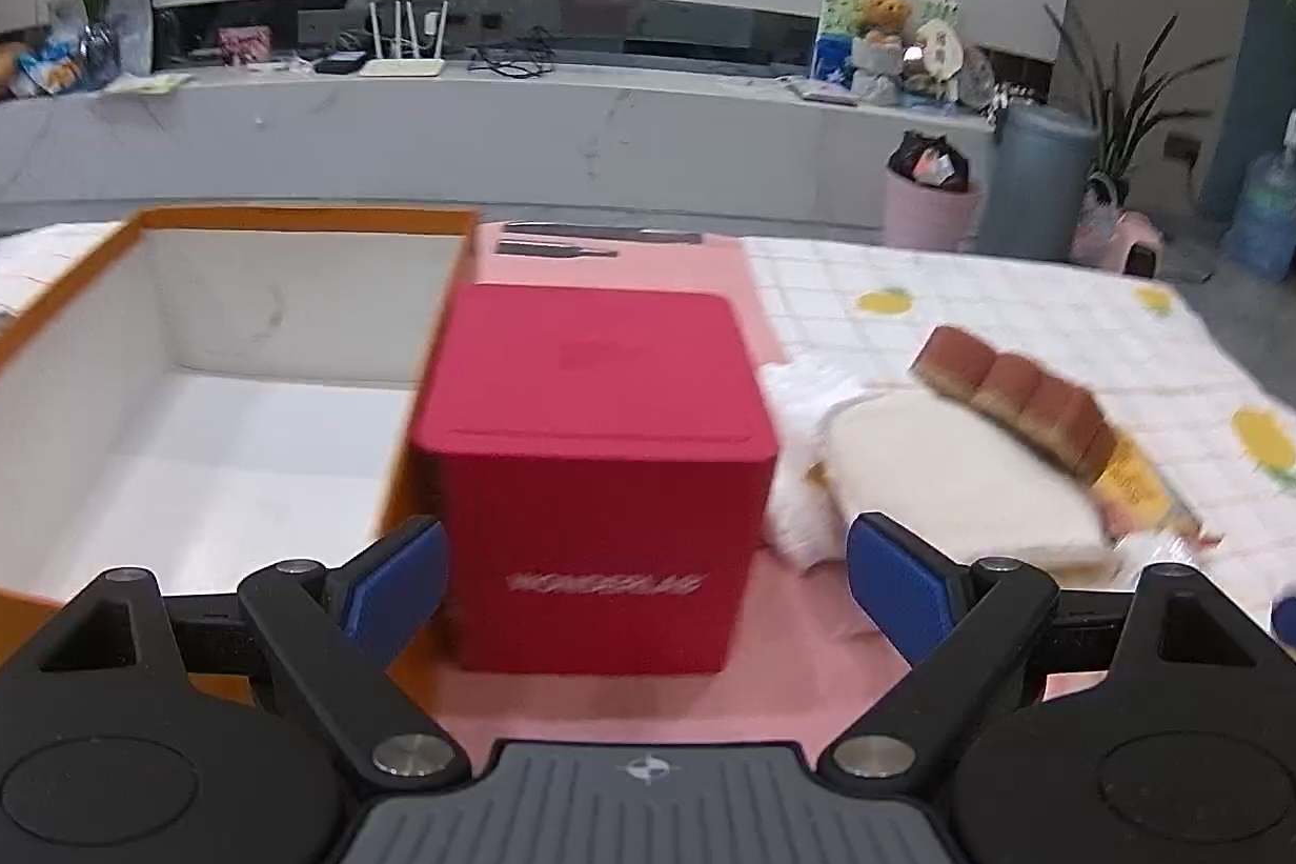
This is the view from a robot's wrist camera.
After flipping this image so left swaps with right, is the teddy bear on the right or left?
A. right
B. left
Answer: B
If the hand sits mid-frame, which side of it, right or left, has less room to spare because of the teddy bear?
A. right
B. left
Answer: A
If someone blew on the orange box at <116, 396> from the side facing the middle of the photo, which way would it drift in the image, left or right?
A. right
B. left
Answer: B
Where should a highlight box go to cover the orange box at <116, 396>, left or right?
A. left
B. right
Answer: A
